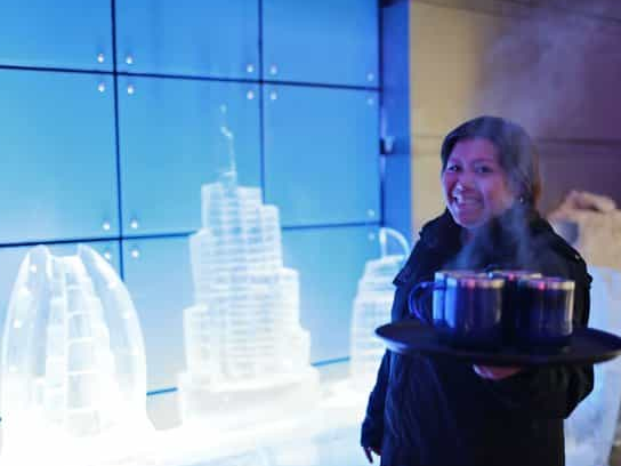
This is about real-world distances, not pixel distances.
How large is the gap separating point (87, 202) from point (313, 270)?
1120 millimetres

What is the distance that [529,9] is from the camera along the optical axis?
3.82 m

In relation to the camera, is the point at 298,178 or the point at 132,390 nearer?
the point at 132,390

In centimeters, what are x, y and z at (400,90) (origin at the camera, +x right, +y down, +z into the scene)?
(45, -71, 347)

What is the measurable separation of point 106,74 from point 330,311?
59.6 inches

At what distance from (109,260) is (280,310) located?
736 millimetres

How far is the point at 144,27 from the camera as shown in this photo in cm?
291

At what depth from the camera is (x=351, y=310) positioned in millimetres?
3521

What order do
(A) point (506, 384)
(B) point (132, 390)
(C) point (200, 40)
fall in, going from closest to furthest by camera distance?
(A) point (506, 384)
(B) point (132, 390)
(C) point (200, 40)

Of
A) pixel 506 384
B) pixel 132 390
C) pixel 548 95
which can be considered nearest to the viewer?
pixel 506 384

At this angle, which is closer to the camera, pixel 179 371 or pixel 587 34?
pixel 179 371

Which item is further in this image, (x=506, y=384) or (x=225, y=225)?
(x=225, y=225)

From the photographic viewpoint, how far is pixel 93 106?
9.28ft

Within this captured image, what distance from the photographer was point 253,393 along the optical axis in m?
2.83

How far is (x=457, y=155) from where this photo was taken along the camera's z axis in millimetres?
1531

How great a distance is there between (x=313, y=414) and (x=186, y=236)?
941 millimetres

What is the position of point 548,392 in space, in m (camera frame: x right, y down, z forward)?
(0.45, 0.30, 1.29)

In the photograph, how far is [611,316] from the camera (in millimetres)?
3172

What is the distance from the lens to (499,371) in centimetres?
119

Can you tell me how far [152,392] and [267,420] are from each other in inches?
21.0

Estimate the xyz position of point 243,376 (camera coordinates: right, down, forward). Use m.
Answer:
(-0.28, 0.59, 2.86)

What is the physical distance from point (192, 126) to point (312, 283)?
951mm

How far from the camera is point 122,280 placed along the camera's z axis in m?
2.92
